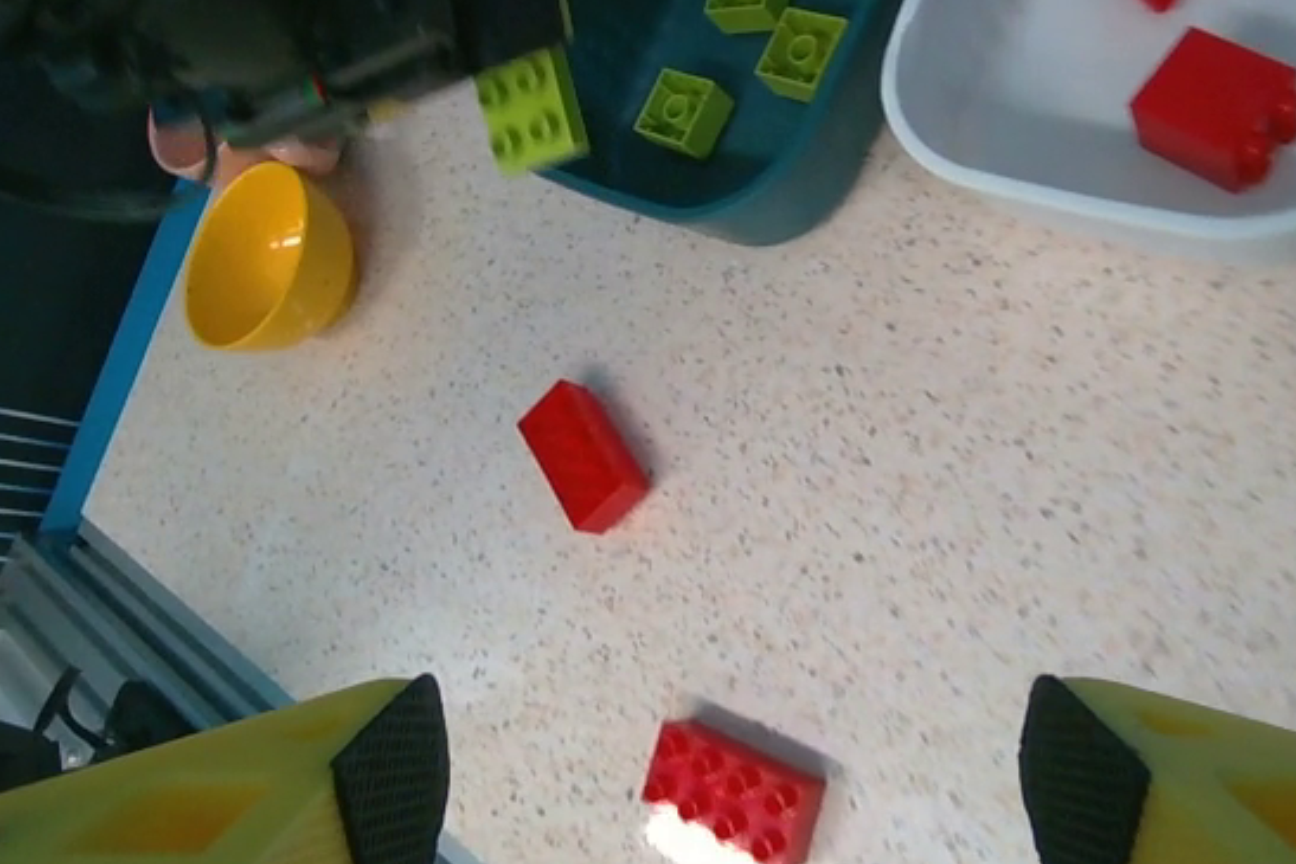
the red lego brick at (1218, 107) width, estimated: 1.9 in
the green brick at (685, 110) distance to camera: 16.1 in
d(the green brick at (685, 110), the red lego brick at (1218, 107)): 8.4 in
